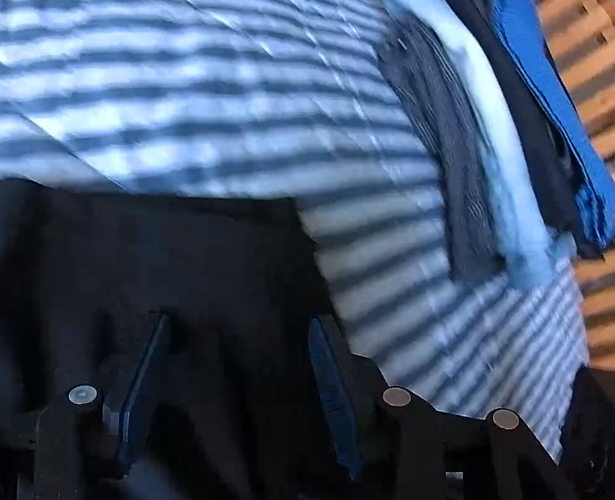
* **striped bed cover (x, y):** x=53, y=16
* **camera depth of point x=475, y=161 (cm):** 24
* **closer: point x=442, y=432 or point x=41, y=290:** point x=442, y=432
